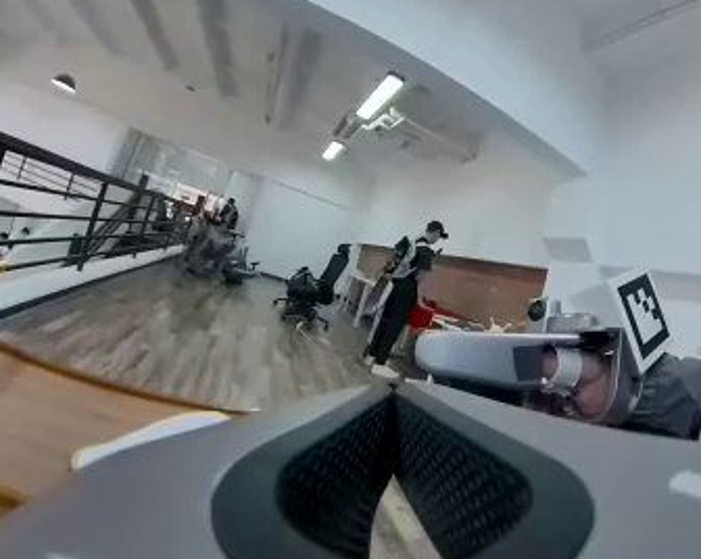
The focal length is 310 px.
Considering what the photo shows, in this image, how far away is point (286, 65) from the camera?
12.828ft

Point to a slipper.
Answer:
(144, 436)

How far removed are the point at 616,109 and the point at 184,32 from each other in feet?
19.794

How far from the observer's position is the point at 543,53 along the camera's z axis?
5.204ft

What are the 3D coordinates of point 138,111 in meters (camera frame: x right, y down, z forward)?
(-4.386, -3.215, 5.262)

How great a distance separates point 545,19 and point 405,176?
153.25 inches

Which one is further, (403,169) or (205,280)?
(403,169)

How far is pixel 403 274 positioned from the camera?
9.974 ft

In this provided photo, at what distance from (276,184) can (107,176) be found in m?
3.697

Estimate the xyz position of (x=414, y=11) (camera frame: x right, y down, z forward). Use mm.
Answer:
(321, -1476, 1339)

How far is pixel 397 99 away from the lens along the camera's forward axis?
350.0 cm

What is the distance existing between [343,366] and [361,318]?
2388mm

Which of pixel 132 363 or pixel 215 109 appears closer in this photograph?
pixel 132 363

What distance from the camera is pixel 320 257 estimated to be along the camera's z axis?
6163 mm

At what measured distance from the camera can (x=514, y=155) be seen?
2.954 meters

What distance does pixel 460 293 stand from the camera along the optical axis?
11.281ft

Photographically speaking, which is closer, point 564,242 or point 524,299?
point 564,242

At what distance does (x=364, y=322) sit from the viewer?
521.8 centimetres
